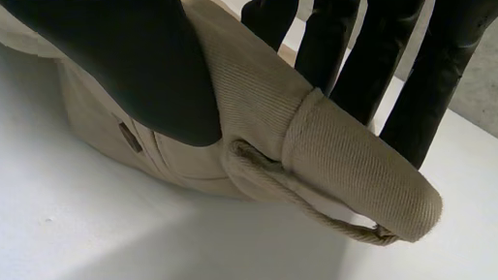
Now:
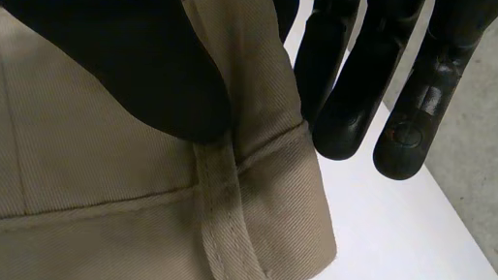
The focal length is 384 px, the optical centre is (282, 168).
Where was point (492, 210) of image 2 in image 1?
out of view
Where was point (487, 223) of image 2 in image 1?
out of view
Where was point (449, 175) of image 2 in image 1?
out of view
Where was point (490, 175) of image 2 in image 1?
out of view
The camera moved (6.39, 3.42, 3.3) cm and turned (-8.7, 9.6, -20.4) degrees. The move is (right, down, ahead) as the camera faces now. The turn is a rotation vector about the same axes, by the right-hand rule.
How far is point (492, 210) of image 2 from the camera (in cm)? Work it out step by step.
Match in image 1: out of view, so can't triangulate
Estimated depth ≈ 56.7 cm
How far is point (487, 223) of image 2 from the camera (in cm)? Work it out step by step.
Match in image 1: out of view, so can't triangulate
Estimated depth ≈ 57.5 cm
